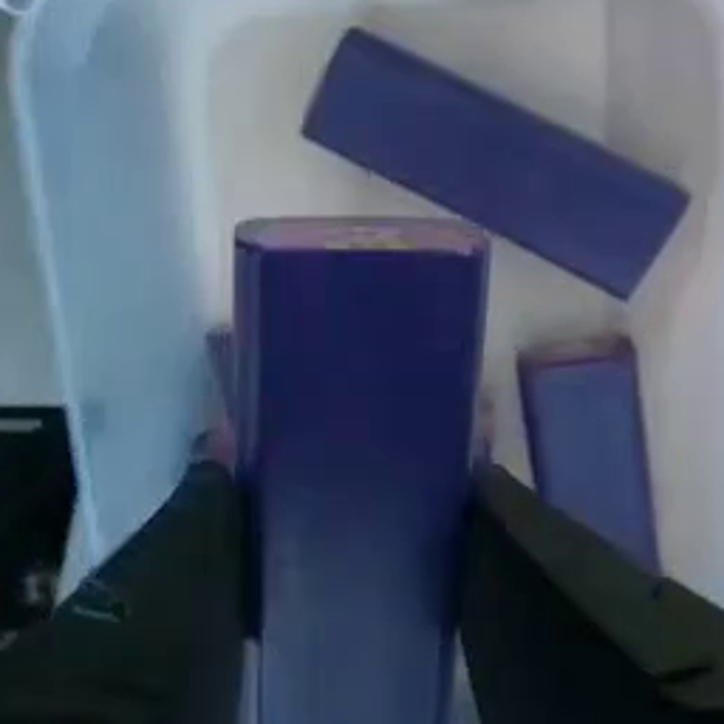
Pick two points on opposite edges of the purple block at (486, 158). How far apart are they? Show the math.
True span ≈ 7.5 cm
Edge pixels: (325, 76), (660, 247)
Span in the image = √((660 − 325)² + (247 − 76)²) = 376 px
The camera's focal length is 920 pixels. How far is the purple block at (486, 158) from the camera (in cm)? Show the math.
Distance from the camera = focal length × true span ÷ span in the image = 920 × 7.5 ÷ 376 = 18.4 cm
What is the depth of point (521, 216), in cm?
18.6
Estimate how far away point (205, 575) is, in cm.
7.8
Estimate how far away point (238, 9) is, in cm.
20.1
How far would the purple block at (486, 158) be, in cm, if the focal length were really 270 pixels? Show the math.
Distance from the camera = focal length × true span ÷ span in the image = 270 × 7.5 ÷ 376 = 5.4 cm
